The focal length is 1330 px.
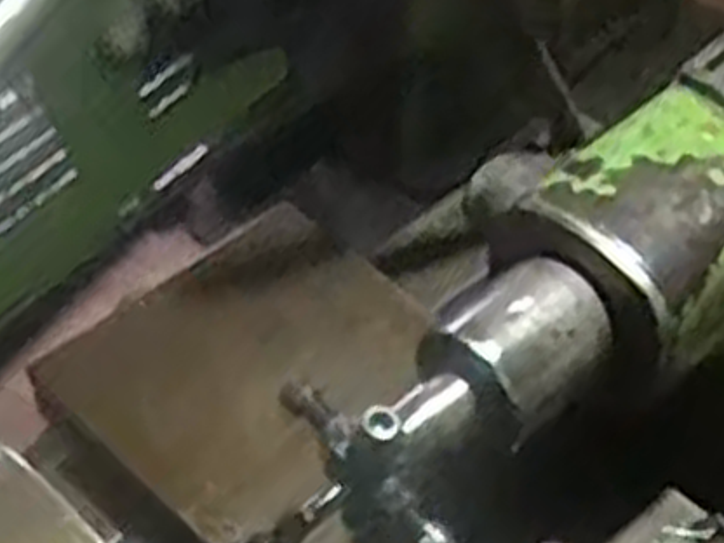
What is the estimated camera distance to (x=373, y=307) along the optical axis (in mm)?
822

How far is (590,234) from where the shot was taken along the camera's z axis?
606 mm

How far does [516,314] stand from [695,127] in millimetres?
152

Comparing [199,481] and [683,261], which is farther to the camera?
[199,481]

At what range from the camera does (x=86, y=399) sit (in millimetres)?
834

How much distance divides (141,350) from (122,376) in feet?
0.068

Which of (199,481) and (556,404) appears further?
(199,481)

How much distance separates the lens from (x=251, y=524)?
83.5cm

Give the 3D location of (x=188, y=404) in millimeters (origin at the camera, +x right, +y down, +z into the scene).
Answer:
(-111, 85, 844)

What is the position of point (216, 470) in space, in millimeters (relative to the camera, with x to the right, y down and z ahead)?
(-93, 127, 841)

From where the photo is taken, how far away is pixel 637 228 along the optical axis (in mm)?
632

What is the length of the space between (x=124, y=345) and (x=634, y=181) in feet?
1.169

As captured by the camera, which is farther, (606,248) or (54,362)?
(54,362)

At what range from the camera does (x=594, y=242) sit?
60.4 centimetres

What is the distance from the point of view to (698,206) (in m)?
0.653

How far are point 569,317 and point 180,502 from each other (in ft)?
1.109

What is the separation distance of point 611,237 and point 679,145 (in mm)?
93

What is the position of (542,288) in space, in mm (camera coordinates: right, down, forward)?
(83, 8, 613)

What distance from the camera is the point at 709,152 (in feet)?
2.219

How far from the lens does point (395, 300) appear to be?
32.14 inches

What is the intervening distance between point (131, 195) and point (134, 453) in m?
0.438
